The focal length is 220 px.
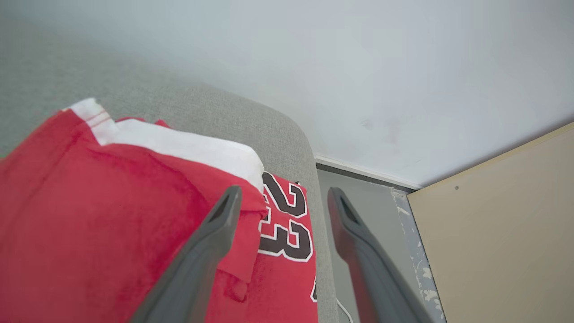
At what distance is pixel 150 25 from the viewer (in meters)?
0.357

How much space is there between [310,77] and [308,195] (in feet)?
0.890

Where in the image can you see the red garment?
[89,216]

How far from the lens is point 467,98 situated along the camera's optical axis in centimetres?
46.7

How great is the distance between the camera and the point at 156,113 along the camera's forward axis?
0.746 ft

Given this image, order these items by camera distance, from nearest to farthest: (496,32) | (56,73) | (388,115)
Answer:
(56,73), (496,32), (388,115)

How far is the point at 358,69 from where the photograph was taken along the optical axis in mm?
414

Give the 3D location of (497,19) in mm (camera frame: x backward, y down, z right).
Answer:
(-328, -255, 345)

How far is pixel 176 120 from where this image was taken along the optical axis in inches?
9.25

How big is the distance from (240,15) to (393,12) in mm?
239

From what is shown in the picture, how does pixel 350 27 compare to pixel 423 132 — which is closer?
pixel 350 27

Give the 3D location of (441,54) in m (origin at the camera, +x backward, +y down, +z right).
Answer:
(-0.384, -0.223, 0.284)

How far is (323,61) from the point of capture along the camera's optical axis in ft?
1.324

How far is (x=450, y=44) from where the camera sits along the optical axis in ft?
1.203

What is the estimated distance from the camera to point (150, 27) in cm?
36.1

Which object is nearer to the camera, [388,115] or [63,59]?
[63,59]

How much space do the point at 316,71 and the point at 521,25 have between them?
0.344 meters

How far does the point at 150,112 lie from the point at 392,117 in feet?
1.625
